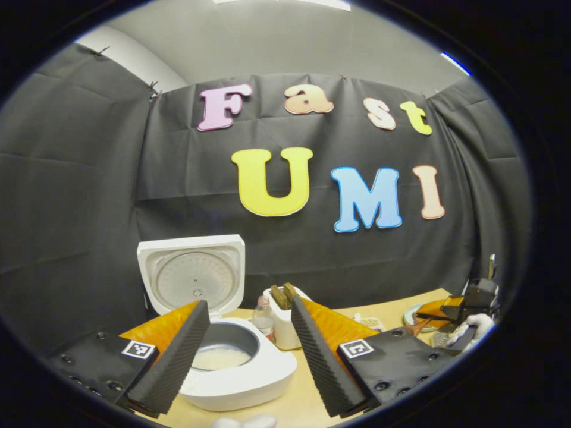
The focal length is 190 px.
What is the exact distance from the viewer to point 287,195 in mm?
840

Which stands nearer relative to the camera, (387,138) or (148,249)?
(148,249)

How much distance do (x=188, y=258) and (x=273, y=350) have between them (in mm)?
309

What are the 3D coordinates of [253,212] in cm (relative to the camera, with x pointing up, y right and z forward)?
(0.7, -13.9, 82.1)

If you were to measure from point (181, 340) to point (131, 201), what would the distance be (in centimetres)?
97.8

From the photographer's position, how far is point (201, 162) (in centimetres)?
82.0

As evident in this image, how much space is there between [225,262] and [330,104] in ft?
3.288

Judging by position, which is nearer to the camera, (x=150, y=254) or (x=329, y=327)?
(x=329, y=327)

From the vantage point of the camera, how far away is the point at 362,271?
83.7cm

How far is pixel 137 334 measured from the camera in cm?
6.2

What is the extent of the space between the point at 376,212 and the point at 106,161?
4.337 ft

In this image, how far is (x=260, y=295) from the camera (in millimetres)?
819

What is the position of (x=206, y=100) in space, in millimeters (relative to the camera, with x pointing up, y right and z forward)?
(761, -415, 845)

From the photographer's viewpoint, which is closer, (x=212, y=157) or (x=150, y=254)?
(x=150, y=254)

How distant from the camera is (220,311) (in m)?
0.449

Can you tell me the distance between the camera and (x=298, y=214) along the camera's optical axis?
83.4 centimetres

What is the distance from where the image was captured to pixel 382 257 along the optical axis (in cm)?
83.8

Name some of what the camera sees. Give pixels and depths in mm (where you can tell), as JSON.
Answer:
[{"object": "small bottle", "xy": [262, 314], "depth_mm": 481}, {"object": "white rice cooker", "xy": [238, 380]}, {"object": "toaster", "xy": [284, 323], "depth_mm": 465}]
